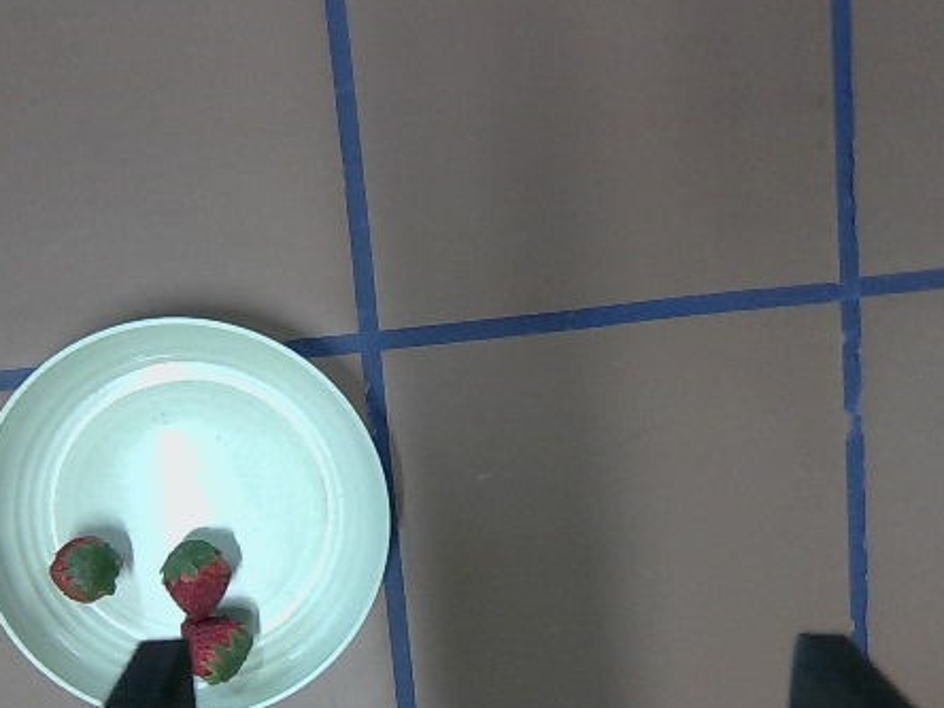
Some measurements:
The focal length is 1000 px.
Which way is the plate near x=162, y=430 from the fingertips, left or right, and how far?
Left: 5.7 inches

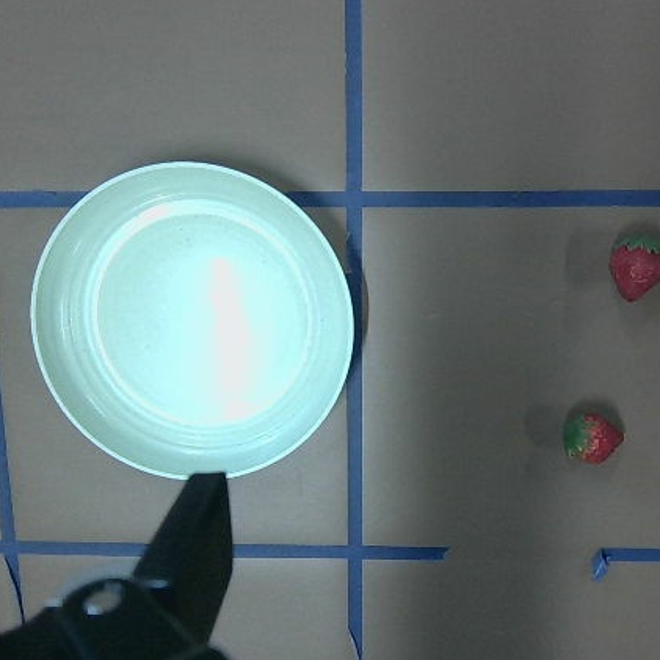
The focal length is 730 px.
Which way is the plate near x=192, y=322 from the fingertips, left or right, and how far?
Left: 5.8 inches

